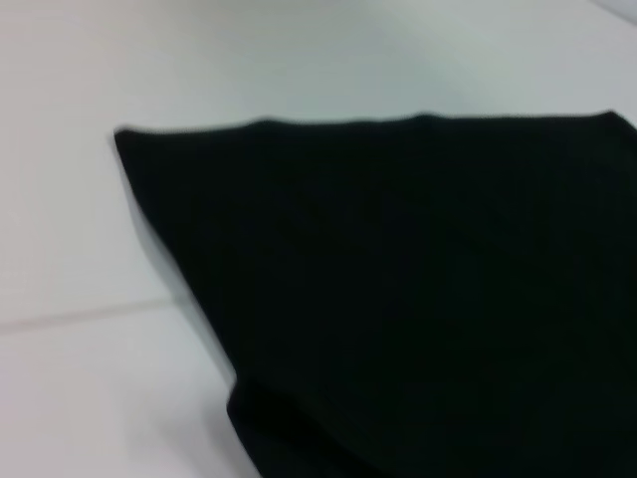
Comparing how far pixel (447,342) and pixel (89,402) are from the camera, the farther is pixel (447,342).
Depth-wise, of pixel (268,378) and pixel (614,328), the nearer is pixel (268,378).
The segment joining pixel (89,402) and pixel (35,220) has a length of 13.4 cm.
The picture puts pixel (104,237) at a depth of 36.1 cm.
The Euclidean distance from pixel (447,342) to pixel (268,378) measures 10.9 cm.
Seen from the camera, pixel (35,220) lies at a depth of 36.3 cm.
